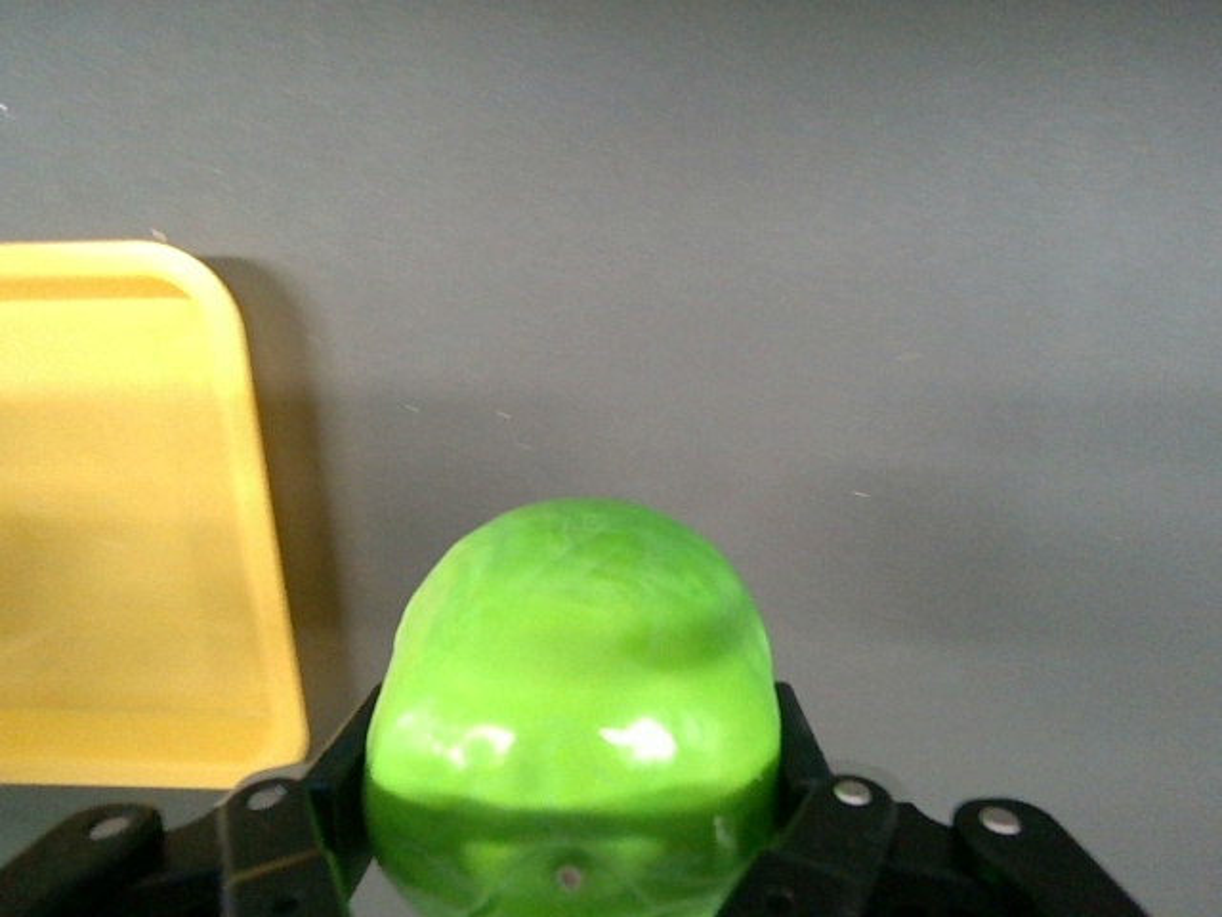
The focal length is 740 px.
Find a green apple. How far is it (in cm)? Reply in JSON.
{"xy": [575, 734], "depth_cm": 11.6}
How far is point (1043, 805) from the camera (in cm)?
37.7
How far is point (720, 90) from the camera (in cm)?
29.6
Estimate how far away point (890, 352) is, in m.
0.319
